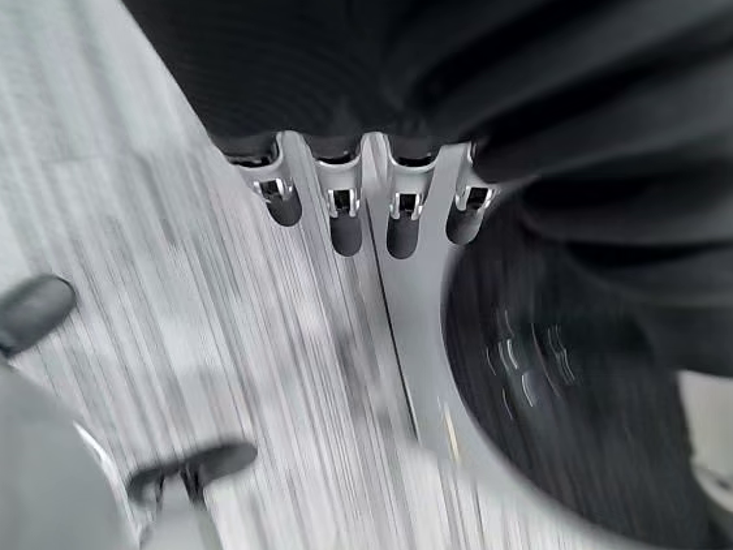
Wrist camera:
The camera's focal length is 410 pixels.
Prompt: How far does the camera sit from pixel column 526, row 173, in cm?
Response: 8

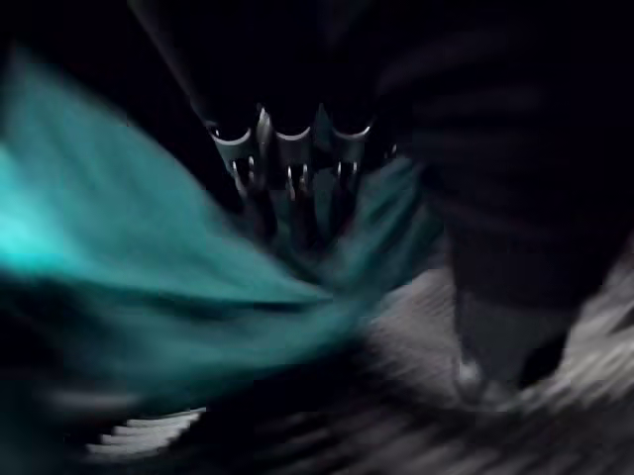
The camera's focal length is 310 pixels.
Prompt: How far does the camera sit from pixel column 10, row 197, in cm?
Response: 8

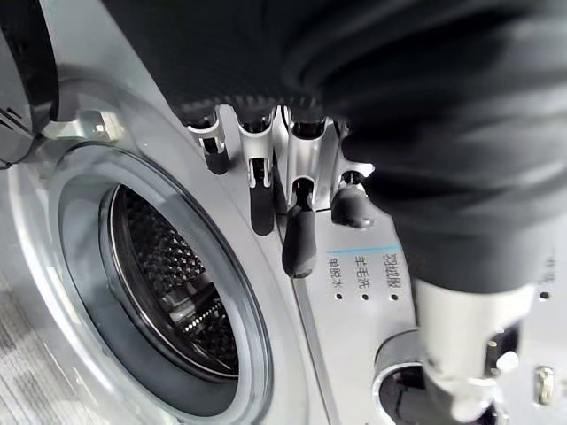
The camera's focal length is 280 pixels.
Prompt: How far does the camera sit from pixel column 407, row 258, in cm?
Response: 8

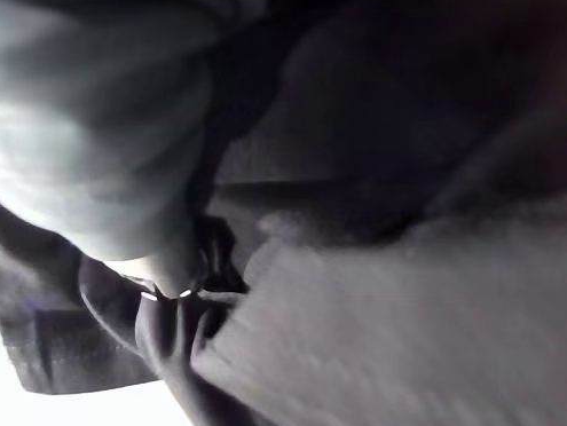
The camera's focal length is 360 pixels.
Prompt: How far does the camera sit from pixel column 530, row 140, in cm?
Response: 8

